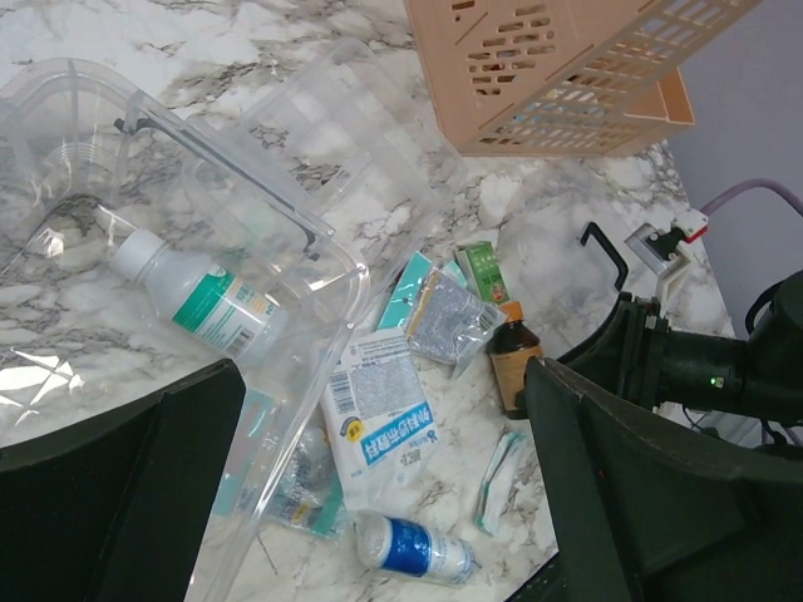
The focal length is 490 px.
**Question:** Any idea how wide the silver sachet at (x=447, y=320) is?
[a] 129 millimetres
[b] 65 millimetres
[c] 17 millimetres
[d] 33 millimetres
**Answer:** [b]

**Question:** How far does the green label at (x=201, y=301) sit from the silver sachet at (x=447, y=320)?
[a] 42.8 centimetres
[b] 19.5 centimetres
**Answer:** [b]

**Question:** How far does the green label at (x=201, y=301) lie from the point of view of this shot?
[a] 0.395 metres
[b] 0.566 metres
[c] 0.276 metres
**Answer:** [c]

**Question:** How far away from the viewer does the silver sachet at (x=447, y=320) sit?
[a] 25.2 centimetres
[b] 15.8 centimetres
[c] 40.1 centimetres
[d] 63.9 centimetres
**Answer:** [c]

